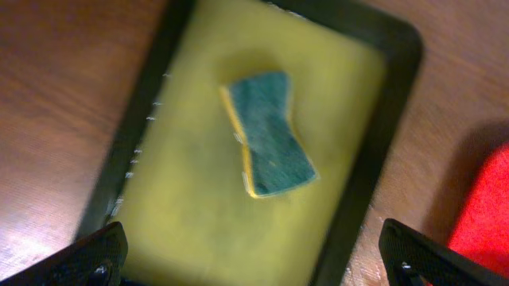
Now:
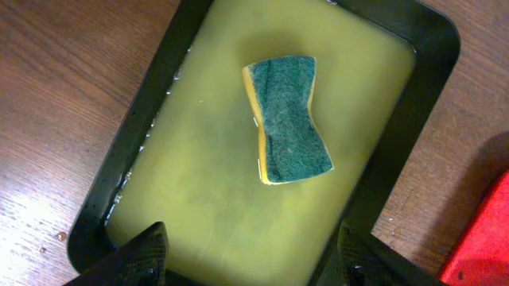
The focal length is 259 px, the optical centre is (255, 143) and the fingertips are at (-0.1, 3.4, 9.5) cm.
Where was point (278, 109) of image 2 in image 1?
[259, 125]
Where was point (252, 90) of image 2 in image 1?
[231, 108]
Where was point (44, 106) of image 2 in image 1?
[32, 143]
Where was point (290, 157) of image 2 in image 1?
[274, 170]
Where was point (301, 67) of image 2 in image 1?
[275, 82]
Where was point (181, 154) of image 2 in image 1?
[168, 177]
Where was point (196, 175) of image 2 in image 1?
[185, 195]
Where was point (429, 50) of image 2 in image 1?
[398, 55]
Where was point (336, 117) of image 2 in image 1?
[316, 126]
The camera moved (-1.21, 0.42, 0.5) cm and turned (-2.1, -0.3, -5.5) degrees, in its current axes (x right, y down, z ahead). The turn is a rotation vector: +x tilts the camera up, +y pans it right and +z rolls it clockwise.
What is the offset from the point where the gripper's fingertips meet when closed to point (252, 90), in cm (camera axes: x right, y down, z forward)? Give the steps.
In image 1: (231, 108)
Lens distortion: small
With the camera's turn undone = (231, 108) rotated by (2.1, 0.3, 5.5) degrees = (236, 96)
Disparity in x = 236 - 252 = -16 px
Pixels from centre = 236 - 255 = -19 px
Depth = (focal length * move right - pixels from centre * move ahead) / disparity = (259 * (-1.21) - (-19) * 0.5) / (-16) = (-313.39 - (-9.5)) / (-16) = -303.89 / (-16) = 19.0 cm
Right of the camera = (x - centre x) * depth / focal length = (252 - 255) * 19.0 / 259 = -0.2 cm
Down from the camera = (y - centre y) * depth / focal length = (90 - 143) * 19.0 / 259 = -3.9 cm
From the fingertips = (right, down, depth) - fingertips = (-0.2, -3.9, 19.0) - (-0.1, 3.4, 9.5) = (-0.1, -7.3, 9.5) cm
Between the fingers? no
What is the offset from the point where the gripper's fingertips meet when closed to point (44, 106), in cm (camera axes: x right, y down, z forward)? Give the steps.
In image 1: (32, 143)
Lens distortion: small
With the camera's turn undone = (32, 143) rotated by (2.1, 0.3, 5.5) degrees = (35, 112)
Disparity in x = 35 - 44 = -9 px, too small to triangulate
Depth: about 20.6 cm
Right of the camera: about -17.0 cm
Down from the camera: about -3.0 cm
From the fingertips = (right, down, depth) - fingertips = (-17.0, -3.0, 20.6) - (-0.1, 3.4, 9.5) = (-16.9, -6.4, 11.1) cm
Between the fingers? no
